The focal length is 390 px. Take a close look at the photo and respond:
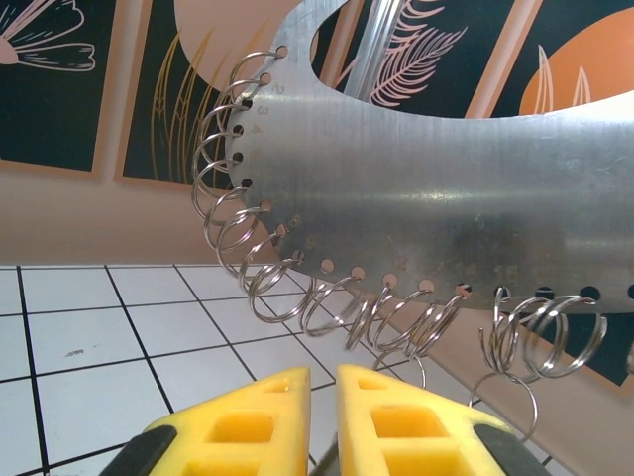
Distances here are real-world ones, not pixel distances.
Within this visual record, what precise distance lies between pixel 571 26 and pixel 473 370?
502 millimetres

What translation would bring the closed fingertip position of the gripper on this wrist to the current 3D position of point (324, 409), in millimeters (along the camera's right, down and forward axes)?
(6, 151, 341)

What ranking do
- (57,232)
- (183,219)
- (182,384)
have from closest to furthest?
(182,384) < (57,232) < (183,219)

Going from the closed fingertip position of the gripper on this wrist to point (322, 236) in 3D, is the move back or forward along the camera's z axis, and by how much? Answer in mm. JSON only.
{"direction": "forward", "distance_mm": 18}

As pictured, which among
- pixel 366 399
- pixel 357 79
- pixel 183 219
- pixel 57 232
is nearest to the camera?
pixel 366 399

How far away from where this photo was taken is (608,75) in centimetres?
48.8

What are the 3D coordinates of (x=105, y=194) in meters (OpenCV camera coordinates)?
(-0.323, -0.072, 0.594)

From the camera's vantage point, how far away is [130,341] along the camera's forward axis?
433 millimetres

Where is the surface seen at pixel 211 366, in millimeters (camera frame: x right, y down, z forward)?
(-119, 140, 440)

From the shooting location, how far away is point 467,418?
0.213 feet

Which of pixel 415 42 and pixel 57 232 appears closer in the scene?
pixel 57 232

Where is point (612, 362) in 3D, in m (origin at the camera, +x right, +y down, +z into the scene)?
(0.361, 0.147, 0.472)

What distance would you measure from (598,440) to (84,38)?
32.38 inches

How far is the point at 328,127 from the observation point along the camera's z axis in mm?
112

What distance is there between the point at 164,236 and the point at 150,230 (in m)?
0.028

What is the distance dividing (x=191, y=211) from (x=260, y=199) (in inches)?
24.04

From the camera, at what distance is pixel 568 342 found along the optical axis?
507mm

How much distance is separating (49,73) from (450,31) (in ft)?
1.988

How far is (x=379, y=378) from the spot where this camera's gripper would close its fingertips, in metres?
0.017

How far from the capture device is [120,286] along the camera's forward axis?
1.723 ft

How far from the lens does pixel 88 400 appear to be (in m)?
0.347

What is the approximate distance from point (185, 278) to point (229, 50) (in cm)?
36.6

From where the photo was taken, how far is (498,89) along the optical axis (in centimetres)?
59.0

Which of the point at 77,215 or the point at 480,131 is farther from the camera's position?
the point at 77,215

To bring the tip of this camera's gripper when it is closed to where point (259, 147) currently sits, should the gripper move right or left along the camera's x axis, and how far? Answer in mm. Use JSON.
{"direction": "left", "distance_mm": 19}

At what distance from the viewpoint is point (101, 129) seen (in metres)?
0.556
